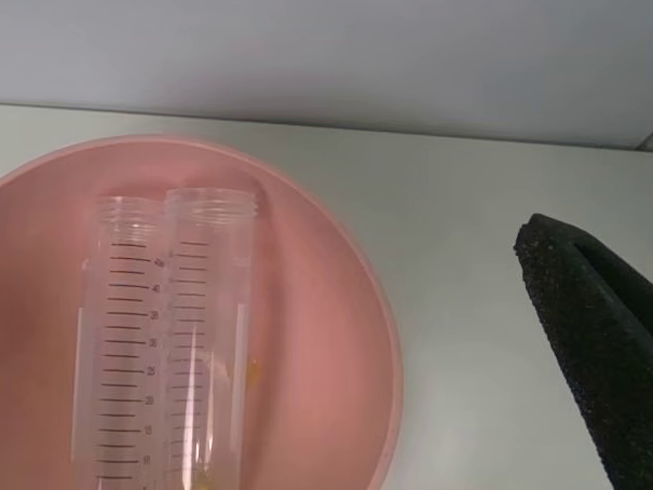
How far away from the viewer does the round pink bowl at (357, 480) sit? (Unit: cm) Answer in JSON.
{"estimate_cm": 19.6}
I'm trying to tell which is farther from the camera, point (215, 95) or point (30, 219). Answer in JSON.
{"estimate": "point (215, 95)"}
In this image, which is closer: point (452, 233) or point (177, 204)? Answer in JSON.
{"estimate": "point (177, 204)"}
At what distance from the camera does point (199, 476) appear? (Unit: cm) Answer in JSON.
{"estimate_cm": 22.5}
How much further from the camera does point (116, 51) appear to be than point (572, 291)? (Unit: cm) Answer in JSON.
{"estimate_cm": 16.8}
